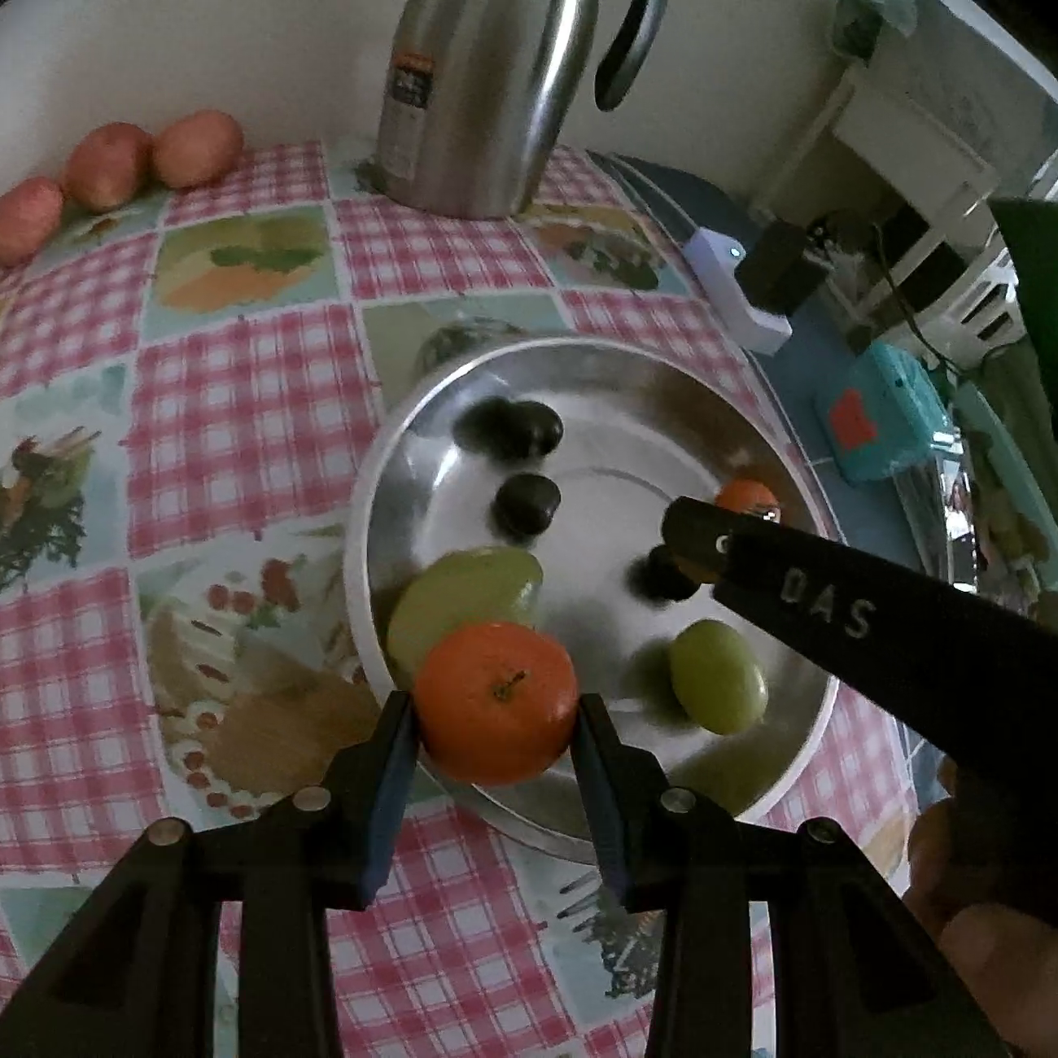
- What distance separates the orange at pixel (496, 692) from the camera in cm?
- In camera coordinates, the orange at pixel (496, 692) has a depth of 10.6 centimetres.
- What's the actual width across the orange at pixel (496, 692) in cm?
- A grasp on the orange at pixel (496, 692) requires a jaw opening of about 3.7 centimetres.
